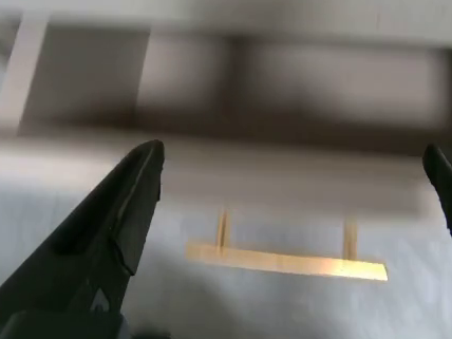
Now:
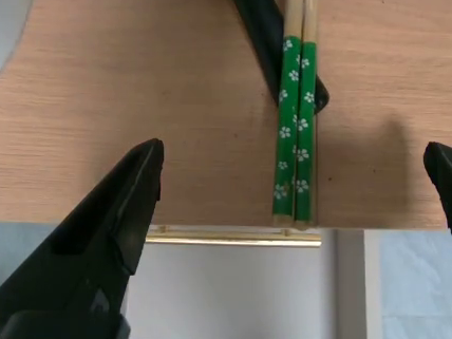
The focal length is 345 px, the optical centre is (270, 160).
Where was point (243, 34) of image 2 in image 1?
out of view
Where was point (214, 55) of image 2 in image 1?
out of view
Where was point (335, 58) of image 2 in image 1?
out of view
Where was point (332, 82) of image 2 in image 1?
out of view
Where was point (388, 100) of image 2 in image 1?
out of view
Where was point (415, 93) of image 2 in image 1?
out of view
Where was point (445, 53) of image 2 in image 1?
out of view
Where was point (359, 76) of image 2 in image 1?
out of view
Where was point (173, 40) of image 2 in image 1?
out of view
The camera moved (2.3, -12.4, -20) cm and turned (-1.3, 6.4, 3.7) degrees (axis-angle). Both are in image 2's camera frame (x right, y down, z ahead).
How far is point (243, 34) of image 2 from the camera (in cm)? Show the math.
Match in image 1: out of view, so can't triangulate
Estimated depth ≈ 17.1 cm
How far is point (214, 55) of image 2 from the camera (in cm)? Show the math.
Match in image 1: out of view, so can't triangulate
Estimated depth ≈ 16.8 cm
